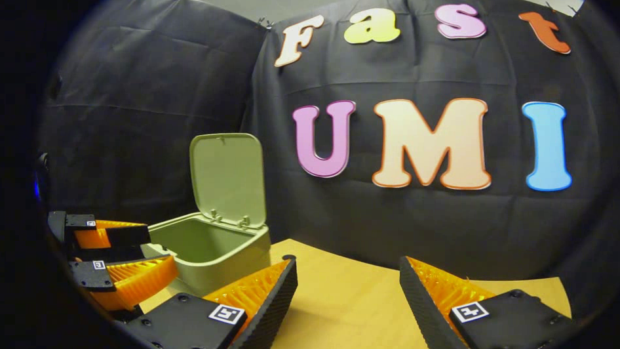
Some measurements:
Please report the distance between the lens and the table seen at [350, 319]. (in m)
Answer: The depth is 0.398 metres.
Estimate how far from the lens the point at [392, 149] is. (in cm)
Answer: Roughly 63.3 centimetres from the viewpoint.
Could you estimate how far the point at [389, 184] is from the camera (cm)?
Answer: Estimated at 64.3 centimetres.
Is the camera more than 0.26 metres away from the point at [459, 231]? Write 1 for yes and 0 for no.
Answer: 1
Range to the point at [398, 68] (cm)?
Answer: Depth: 61.5 centimetres.
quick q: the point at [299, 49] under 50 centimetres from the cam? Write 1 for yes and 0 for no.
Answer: 0
